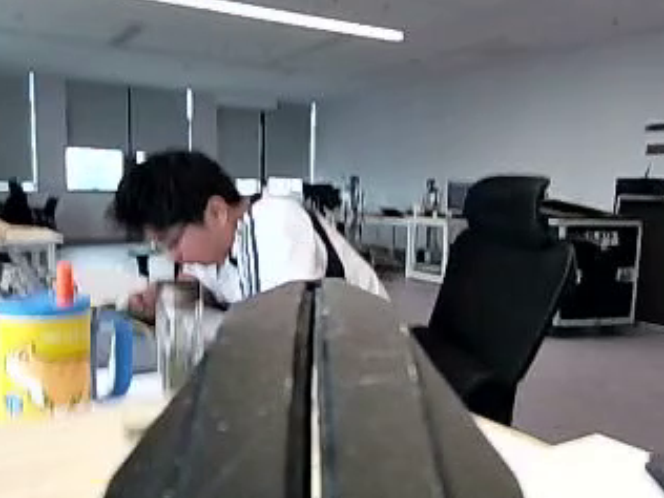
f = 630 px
> Can you tell how far the spot at (53, 301) is from the camera (cm)?
57.8 centimetres.
> How much distance separates the camera from the spot at (398, 419) (cm)?
6.5 centimetres.
> Range to the spot at (167, 177) (cm)?
120.1 centimetres.
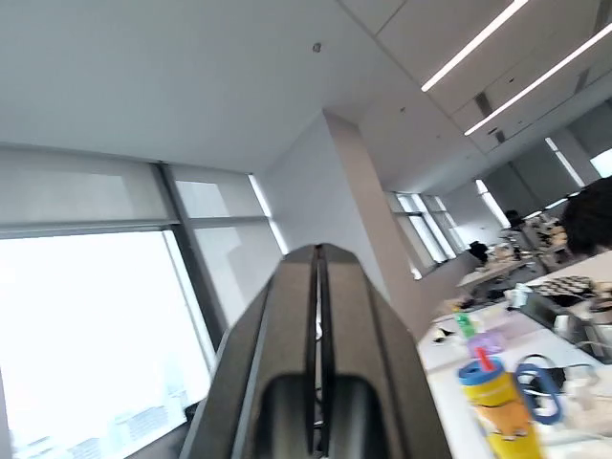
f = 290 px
> Can you tell how far the spot at (504, 320) is from the camera (cm)?
114.6 centimetres.
> How much distance separates the camera from the spot at (51, 224) (cm)?
167.6 centimetres.
> Range to the spot at (529, 366) (cm)?
48.8 centimetres.
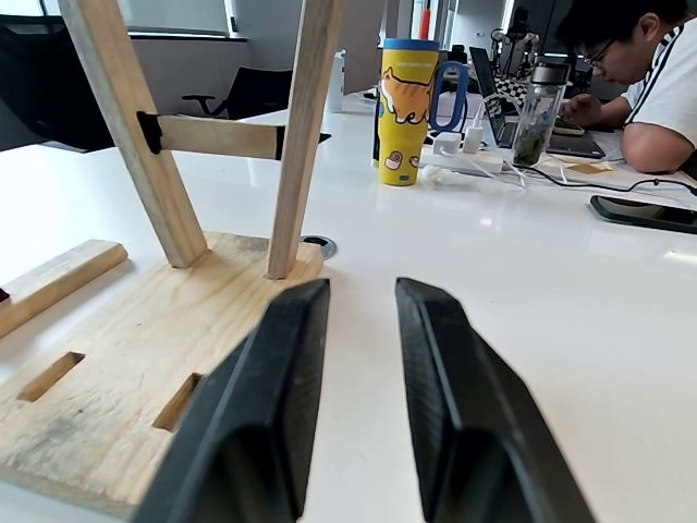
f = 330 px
> Can you tell how far the spot at (527, 110) is from the camera (cm)?
63.8 centimetres.
> How much distance separates the camera from the spot at (533, 230) (cm)?
43.6 centimetres.
> Range to the spot at (665, 172) (cm)?
66.8 centimetres.
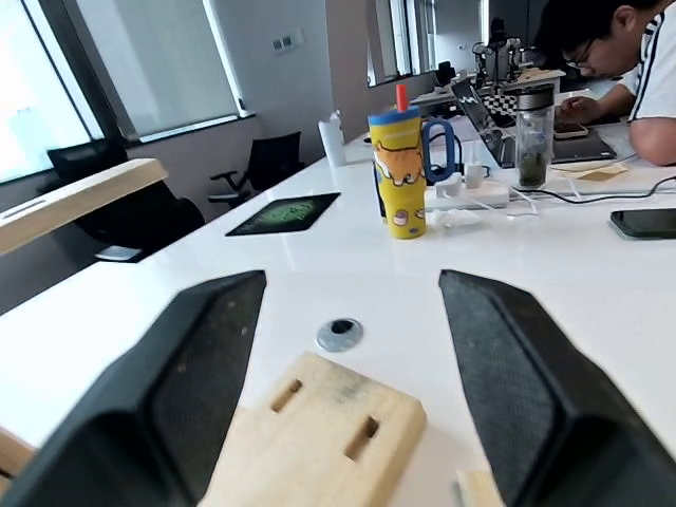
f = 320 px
> Can you tell how far the spot at (369, 421) is from the camera (cm)?
25.2 centimetres.
> How much distance separates the camera from the spot at (621, 432) (cm)?
4.7 centimetres.
> Range to the spot at (664, 21) (cm)?
60.6 centimetres.
